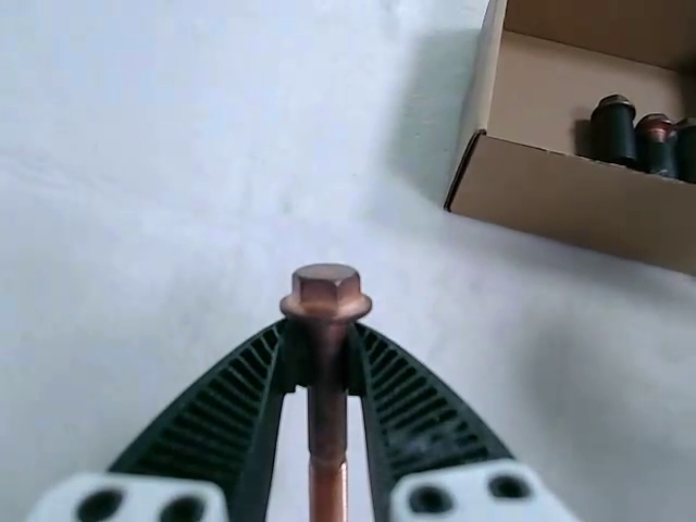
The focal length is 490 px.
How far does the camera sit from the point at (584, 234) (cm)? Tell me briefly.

The point at (584, 234) sits about 23.2 centimetres away.

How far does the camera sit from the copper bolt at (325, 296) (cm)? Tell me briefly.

The copper bolt at (325, 296) sits about 12.3 centimetres away.

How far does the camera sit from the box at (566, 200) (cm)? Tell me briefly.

The box at (566, 200) sits about 22.0 centimetres away.

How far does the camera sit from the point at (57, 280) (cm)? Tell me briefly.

The point at (57, 280) sits about 20.3 centimetres away.

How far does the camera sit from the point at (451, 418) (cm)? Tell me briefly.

The point at (451, 418) sits about 9.4 centimetres away.

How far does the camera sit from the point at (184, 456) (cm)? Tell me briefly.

The point at (184, 456) sits about 8.6 centimetres away.

